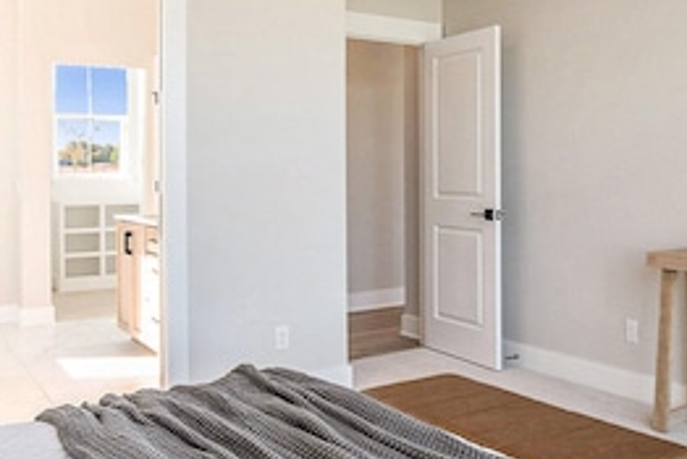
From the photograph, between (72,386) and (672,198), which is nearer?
(672,198)

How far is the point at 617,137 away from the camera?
4.08 m

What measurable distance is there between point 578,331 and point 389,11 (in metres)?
2.29

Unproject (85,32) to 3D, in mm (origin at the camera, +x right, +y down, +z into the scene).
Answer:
(-2023, -1619, 7067)

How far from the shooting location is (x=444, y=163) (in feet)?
16.9

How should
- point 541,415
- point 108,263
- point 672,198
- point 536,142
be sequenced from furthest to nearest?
point 108,263 → point 536,142 → point 672,198 → point 541,415

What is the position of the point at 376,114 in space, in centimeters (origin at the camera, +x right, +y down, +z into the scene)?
(31, -100, 705)

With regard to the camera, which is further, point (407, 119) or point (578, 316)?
point (407, 119)

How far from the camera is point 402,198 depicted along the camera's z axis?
711cm

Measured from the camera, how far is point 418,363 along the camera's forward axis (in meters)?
5.02

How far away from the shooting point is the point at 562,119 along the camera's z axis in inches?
175

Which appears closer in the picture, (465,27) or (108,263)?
(465,27)

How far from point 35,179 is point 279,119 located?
3.32 m

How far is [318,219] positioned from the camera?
437 centimetres

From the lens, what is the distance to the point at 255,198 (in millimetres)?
4205

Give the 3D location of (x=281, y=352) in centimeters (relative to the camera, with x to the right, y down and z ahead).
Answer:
(-28, 61, 430)

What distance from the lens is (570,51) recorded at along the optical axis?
4.35 metres

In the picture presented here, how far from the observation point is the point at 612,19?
160 inches

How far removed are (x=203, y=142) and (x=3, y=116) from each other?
3.43 meters

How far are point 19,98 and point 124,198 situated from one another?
1908 millimetres

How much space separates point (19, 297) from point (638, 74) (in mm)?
5055

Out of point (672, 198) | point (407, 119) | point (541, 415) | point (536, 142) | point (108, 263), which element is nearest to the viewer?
point (541, 415)

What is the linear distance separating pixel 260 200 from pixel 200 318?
0.63m
